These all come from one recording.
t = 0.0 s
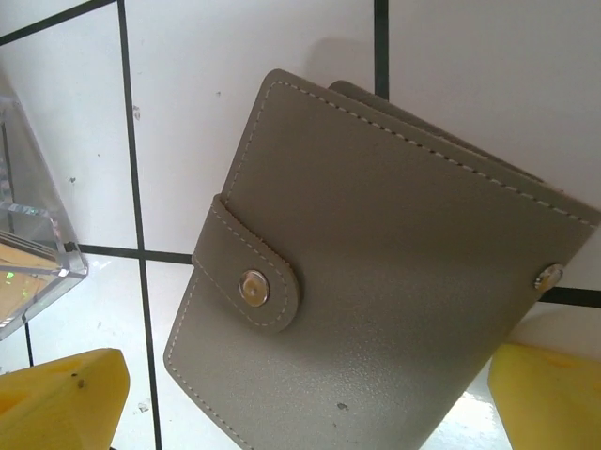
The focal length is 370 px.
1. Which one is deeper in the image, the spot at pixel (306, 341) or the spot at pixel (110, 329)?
the spot at pixel (110, 329)
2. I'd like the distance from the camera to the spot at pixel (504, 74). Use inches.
roughly 3.3 in
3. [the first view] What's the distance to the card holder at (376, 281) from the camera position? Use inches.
roughly 3.4 in
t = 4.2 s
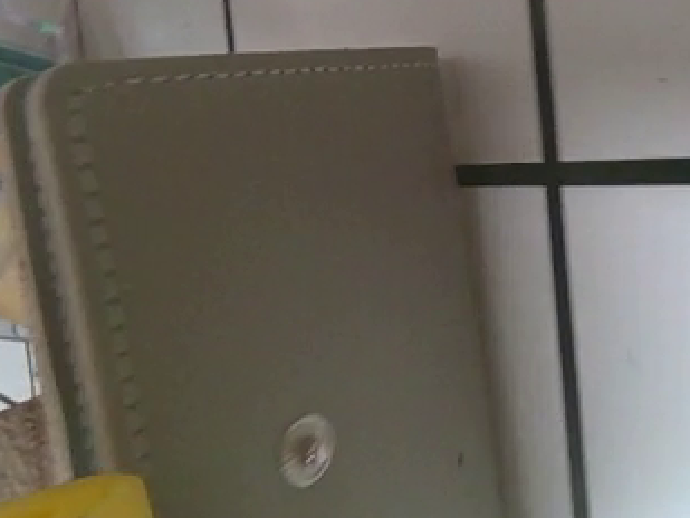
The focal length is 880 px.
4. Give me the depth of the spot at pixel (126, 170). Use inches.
roughly 4.4 in
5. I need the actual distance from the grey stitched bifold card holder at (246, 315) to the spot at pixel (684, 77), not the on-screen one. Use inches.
roughly 2.7 in
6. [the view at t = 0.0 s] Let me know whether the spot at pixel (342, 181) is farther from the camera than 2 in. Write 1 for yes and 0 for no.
1
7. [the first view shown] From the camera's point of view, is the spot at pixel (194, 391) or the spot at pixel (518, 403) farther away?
the spot at pixel (194, 391)
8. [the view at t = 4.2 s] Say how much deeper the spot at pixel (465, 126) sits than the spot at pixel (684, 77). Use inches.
roughly 1.5 in
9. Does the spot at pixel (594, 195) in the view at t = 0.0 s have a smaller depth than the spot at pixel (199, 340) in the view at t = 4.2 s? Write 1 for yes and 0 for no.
1
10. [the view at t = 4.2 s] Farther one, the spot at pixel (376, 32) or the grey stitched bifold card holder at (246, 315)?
the spot at pixel (376, 32)
